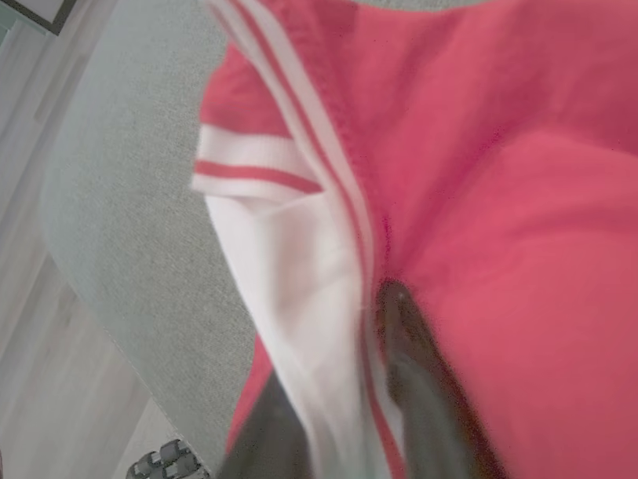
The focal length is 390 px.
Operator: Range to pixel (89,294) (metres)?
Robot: 0.276 m
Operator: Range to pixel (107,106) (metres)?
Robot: 0.306 m
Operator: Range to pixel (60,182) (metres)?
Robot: 0.344 m
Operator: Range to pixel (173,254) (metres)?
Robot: 0.206 m
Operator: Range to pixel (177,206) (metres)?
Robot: 0.210 m
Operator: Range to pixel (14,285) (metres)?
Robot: 1.375 m
